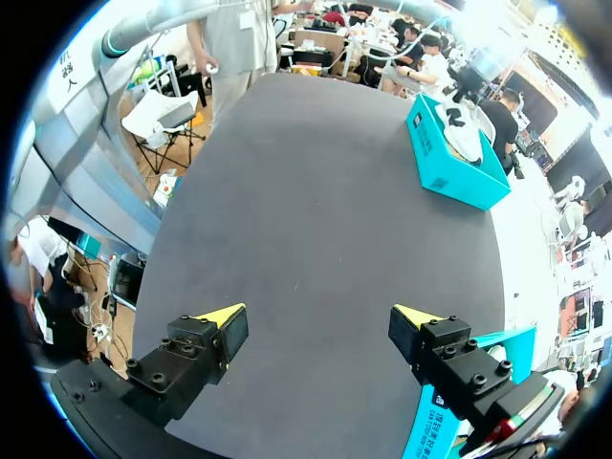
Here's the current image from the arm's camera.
Input: Distance, the spot at (x=321, y=302) to the spot at (x=286, y=259)? Give it in centimeters. No need to be exact. Just the number.
Output: 11
Input: What is the depth value of the spot at (x=306, y=309)? Give it in centimeters. No need to be exact. Just the number.
Output: 35
Input: Let me know the depth of the spot at (x=423, y=297). Give it in centimeters. No need to be exact. Just the number.
Output: 38
Input: So which is further, the spot at (x=378, y=242) or the spot at (x=465, y=357)?
Output: spot at (x=378, y=242)
Input: what's the real distance the spot at (x=465, y=357) to the spot at (x=378, y=242)
Give it in centimeters. No need to be exact. Just the number.
Output: 38
Input: Between the spot at (x=321, y=302) and the spot at (x=150, y=185), which is at greater depth?
Output: spot at (x=150, y=185)
